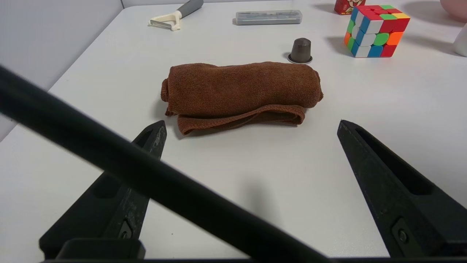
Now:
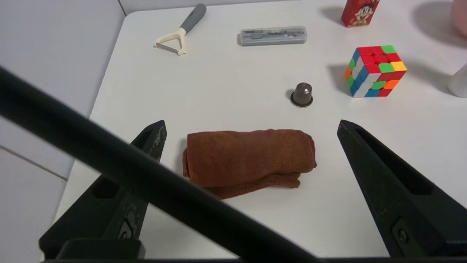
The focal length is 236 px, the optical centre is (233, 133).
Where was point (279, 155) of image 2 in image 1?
[278, 78]
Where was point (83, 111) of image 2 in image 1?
[60, 66]
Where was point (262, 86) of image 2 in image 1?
[257, 50]
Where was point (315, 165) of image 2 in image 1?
[321, 95]
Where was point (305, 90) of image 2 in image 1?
[304, 43]
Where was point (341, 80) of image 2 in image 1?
[340, 46]
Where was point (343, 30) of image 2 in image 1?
[337, 16]
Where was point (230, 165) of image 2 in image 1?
[219, 86]
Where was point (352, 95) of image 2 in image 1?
[354, 55]
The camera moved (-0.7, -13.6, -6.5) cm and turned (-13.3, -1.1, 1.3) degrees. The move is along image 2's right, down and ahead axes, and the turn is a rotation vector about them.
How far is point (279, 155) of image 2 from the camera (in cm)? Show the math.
In image 1: (278, 78)
Lens distortion: small
Corrected for the turn = (278, 78) rotated by (13.3, 1.1, -1.3) degrees = (285, 14)
Disparity in y = 14 − 155 = -141 px
Pixels from centre = 14 − 133 = -119 px
Depth = (focal length × move down − pixels from centre × move ahead) ÷ disparity = (236 × (-13.6) − (-119) × (-6.5)) ÷ (-141) = (-3209.6 − 773.5) ÷ (-141) = -3983.1 ÷ (-141) = 28.2 cm
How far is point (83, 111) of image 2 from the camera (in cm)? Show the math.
In image 1: (60, 66)
Lens distortion: small
Corrected for the turn = (60, 66) rotated by (13.3, 1.1, -1.3) degrees = (48, 7)
Disparity in y = 7 − 111 = -104 px
Pixels from centre = 7 − 133 = -126 px
Depth = (focal length × move down − pixels from centre × move ahead) ÷ disparity = (236 × (-13.6) − (-126) × (-6.5)) ÷ (-104) = (-3209.6 − 819) ÷ (-104) = -4028.6 ÷ (-104) = 38.7 cm
